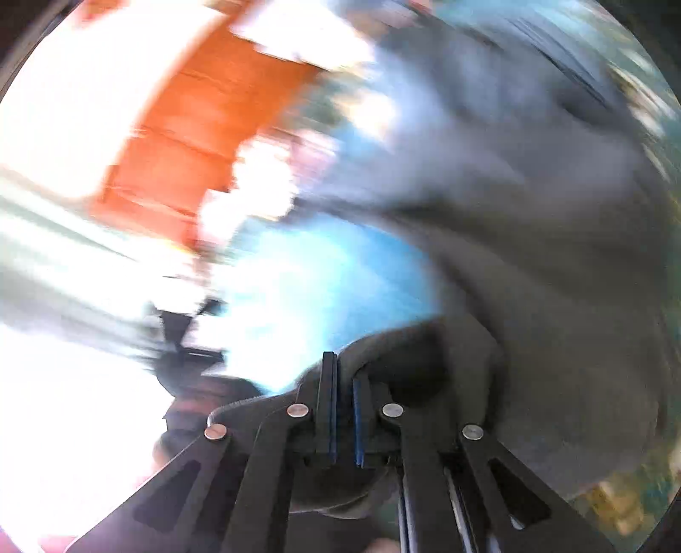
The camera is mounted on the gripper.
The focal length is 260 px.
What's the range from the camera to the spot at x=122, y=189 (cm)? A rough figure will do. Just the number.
68
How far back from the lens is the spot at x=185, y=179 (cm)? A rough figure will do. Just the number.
82
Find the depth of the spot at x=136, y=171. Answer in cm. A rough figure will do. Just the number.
69
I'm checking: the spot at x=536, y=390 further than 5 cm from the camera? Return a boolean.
true
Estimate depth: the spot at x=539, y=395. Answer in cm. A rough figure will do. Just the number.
11
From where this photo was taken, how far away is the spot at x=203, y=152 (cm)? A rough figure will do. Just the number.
81
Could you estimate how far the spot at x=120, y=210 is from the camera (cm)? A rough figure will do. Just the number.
71
